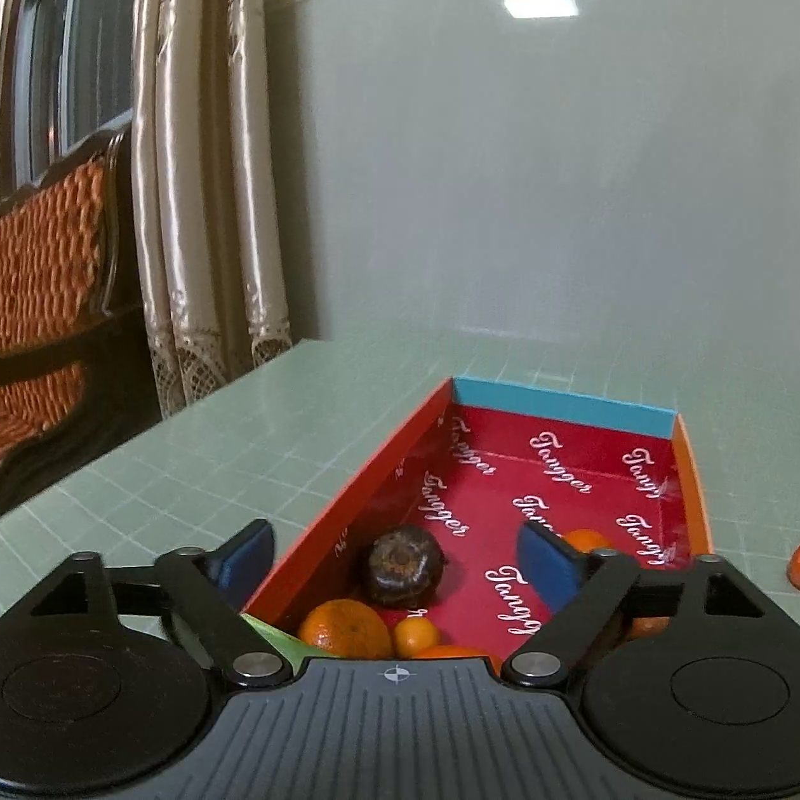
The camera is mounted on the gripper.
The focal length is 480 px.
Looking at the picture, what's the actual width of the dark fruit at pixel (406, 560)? ~37 millimetres
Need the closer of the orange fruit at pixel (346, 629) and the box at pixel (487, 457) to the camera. the orange fruit
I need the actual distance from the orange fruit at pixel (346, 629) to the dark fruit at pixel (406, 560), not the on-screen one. ~57 millimetres
